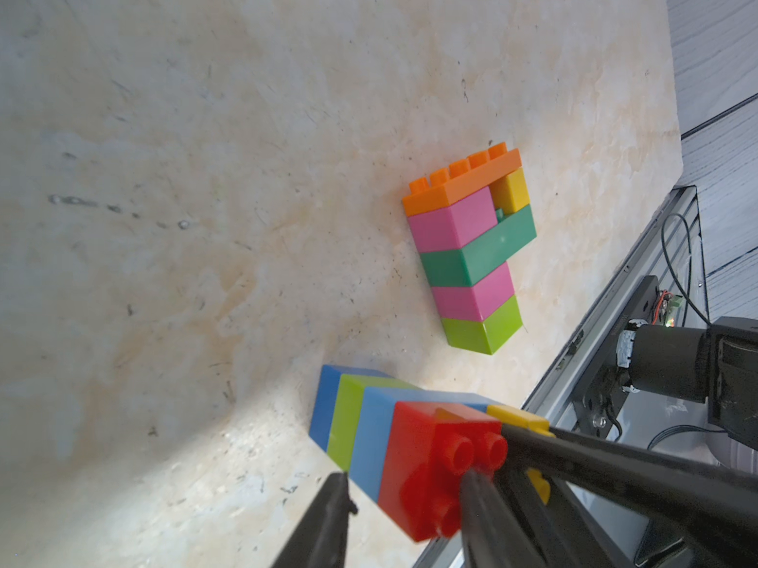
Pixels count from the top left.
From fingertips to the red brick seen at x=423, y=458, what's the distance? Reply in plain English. The red brick seen at x=423, y=458 sits 1.6cm from the gripper's fingertips.
